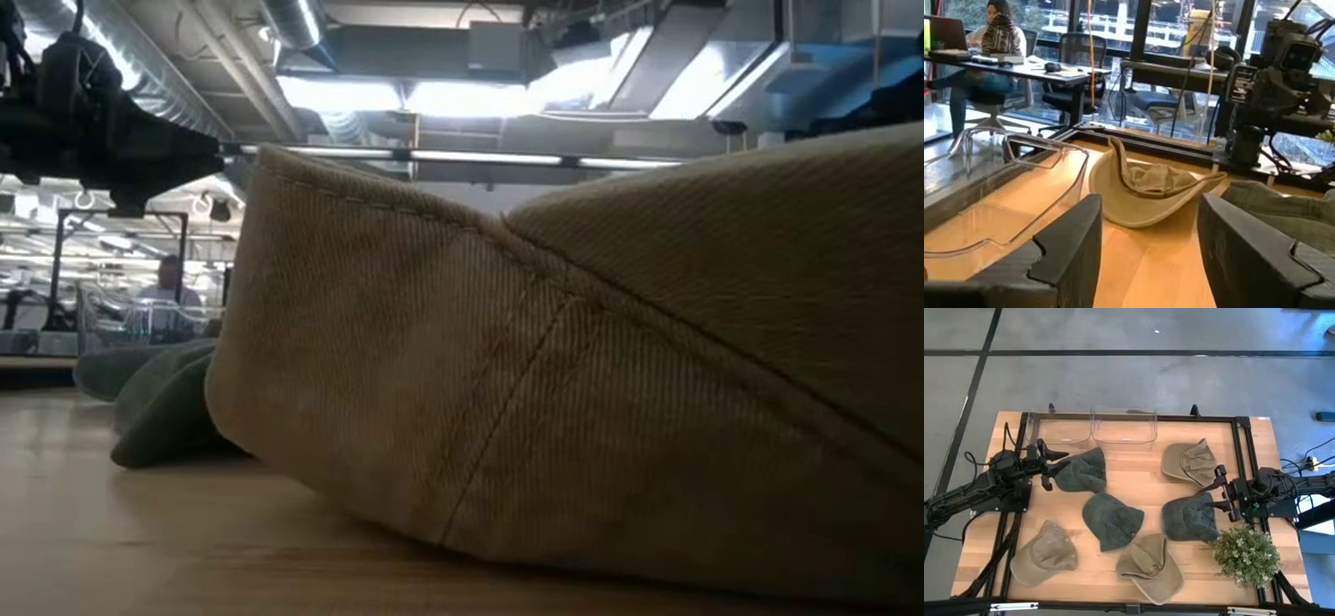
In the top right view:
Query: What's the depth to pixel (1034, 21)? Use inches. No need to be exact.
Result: About 136 inches
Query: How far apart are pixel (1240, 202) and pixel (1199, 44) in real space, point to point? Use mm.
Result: About 1125 millimetres
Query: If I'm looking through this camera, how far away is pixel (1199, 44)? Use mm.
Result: About 1547 millimetres
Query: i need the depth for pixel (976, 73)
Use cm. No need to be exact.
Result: About 277 centimetres
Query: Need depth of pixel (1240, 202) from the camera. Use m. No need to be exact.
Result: About 0.56 metres
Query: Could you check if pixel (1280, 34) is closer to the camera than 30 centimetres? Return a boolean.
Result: False
